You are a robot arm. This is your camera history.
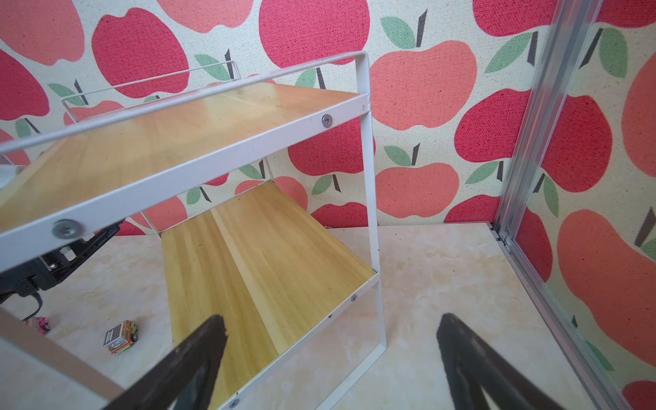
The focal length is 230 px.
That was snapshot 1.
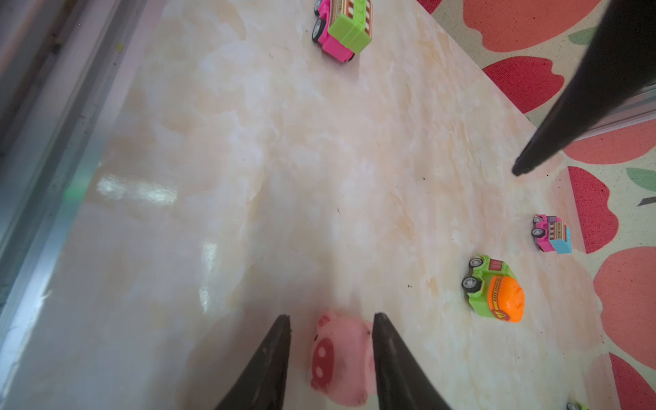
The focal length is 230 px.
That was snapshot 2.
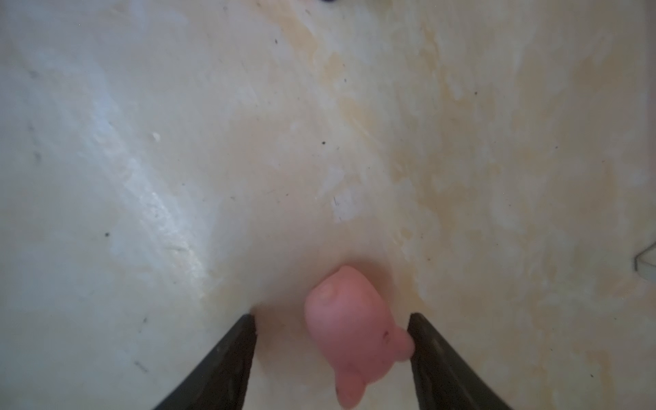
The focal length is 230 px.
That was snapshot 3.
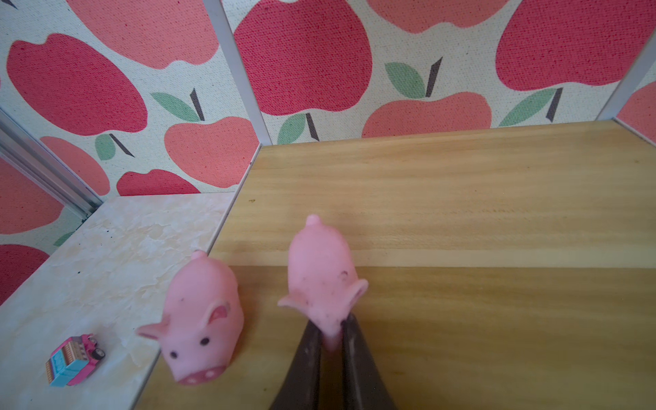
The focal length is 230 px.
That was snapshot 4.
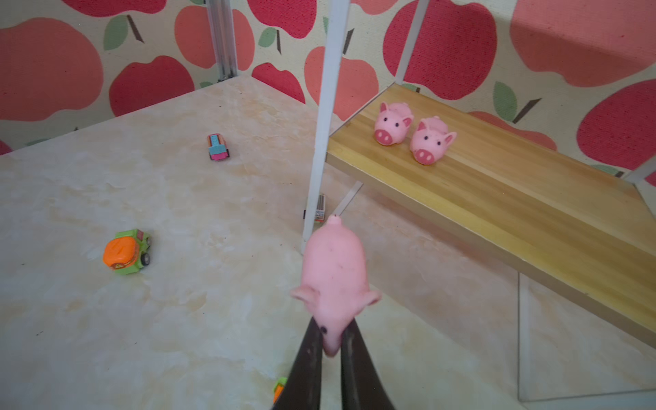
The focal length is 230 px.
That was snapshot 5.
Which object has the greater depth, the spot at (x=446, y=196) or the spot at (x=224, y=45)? the spot at (x=224, y=45)
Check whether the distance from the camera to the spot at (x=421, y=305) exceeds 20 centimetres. yes
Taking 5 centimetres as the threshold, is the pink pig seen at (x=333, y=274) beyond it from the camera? yes
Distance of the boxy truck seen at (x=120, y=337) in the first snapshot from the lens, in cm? approx. 38.7 centimetres
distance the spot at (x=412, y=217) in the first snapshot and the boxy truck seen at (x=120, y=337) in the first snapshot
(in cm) approx. 60.1 centimetres
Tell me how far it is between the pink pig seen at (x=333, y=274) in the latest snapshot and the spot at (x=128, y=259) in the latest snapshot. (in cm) approx. 26.3 centimetres
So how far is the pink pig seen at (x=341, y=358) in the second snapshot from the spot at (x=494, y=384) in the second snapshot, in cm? approx. 19.2 centimetres
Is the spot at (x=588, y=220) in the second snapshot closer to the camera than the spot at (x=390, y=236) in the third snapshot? no
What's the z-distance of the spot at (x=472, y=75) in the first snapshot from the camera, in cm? approx. 38.8 centimetres
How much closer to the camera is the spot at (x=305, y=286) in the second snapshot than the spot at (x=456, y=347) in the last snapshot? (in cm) 14.6 centimetres
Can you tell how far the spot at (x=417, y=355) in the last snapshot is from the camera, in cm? approx. 25.5 centimetres
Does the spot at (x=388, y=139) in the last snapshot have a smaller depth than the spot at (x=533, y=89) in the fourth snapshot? yes
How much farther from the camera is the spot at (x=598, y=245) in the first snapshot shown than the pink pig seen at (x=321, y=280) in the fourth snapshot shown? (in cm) 22.8 centimetres
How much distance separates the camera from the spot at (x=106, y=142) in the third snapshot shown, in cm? approx. 7.5 centimetres
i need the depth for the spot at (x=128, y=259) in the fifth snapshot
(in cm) approx. 23.9 centimetres
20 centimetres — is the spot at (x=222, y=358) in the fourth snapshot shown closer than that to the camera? yes
